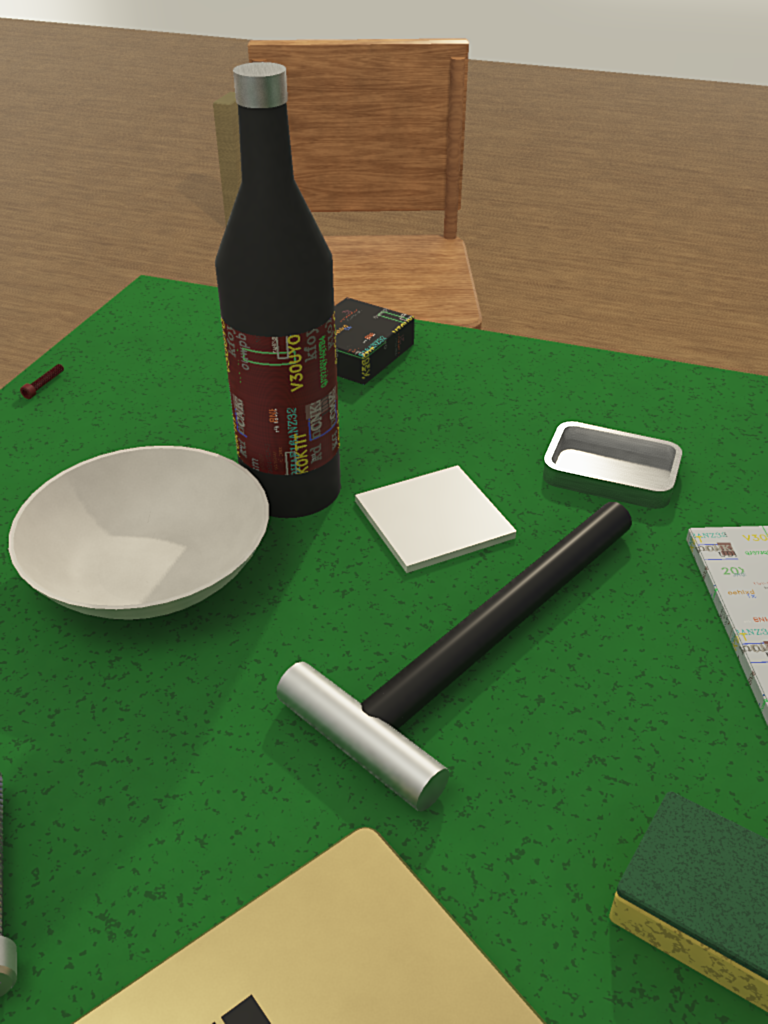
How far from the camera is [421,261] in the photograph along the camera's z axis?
1987 mm

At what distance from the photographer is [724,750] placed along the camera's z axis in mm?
551

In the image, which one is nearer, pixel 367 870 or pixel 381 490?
pixel 367 870

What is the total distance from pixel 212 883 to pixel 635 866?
0.686 ft

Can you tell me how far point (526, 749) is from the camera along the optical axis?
0.552 m

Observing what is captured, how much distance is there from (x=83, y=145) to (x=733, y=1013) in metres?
4.103

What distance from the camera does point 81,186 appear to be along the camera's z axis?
3559 millimetres

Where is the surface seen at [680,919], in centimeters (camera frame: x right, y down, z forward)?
(13.5, 18.6, 44.2)

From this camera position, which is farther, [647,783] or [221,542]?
[221,542]

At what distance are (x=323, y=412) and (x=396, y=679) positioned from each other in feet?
0.673

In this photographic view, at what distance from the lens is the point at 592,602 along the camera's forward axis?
645mm

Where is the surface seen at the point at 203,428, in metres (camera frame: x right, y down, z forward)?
(-0.150, -0.069, 0.805)

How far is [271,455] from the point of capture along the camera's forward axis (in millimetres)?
678

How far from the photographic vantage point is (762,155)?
381.4 centimetres

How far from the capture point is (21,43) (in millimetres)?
5168

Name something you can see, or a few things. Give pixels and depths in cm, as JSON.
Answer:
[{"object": "tray", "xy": [612, 465], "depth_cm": 75.9}, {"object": "bowl", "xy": [139, 531], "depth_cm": 69.5}]

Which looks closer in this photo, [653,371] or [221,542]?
[221,542]

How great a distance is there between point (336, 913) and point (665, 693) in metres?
0.242
